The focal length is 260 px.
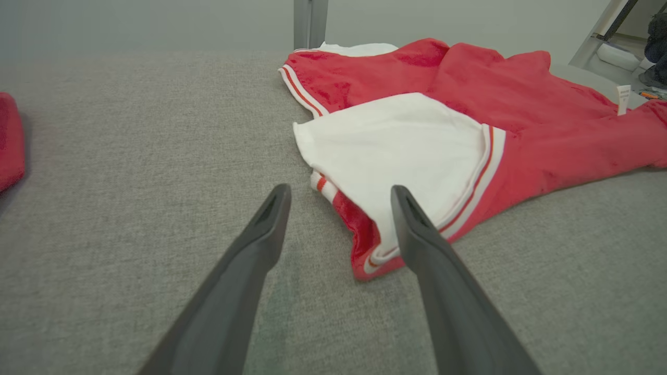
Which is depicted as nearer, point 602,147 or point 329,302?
point 329,302

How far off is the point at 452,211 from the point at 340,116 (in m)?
0.10

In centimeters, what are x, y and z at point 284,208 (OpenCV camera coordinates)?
(-1.8, 1.1, 9.4)

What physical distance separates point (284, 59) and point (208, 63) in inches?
3.28

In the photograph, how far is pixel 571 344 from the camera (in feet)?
0.39

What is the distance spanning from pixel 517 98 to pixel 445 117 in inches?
5.57

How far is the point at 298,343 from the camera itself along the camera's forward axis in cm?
10.3

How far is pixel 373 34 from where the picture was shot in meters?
0.65

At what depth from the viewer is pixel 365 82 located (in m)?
0.26

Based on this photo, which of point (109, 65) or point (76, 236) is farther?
point (109, 65)

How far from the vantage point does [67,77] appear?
0.732 ft

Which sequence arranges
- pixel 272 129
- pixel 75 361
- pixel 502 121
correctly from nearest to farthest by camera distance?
pixel 75 361 < pixel 272 129 < pixel 502 121

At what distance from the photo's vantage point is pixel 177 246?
12.2cm

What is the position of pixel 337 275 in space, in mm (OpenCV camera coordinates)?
(2, 47, 123)

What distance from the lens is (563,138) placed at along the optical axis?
21.5 cm

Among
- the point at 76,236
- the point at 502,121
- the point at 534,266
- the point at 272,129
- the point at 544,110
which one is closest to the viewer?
the point at 76,236

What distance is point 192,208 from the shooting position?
0.448ft

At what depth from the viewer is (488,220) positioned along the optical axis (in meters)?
0.16

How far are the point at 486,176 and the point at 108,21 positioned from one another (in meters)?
0.71

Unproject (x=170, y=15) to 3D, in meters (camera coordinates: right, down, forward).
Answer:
(-0.334, -0.336, 0.506)

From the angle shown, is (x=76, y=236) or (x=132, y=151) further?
(x=132, y=151)

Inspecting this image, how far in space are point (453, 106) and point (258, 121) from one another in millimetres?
176

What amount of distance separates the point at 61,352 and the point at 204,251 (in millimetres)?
62
